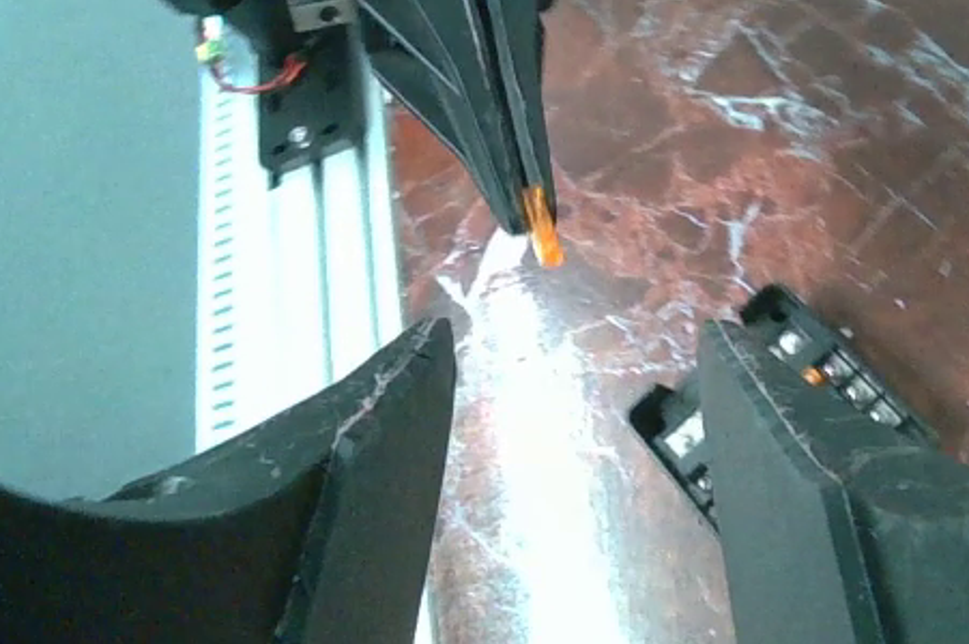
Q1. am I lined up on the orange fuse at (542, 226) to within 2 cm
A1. No.

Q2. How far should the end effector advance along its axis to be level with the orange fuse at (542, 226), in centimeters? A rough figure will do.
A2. ~5 cm.

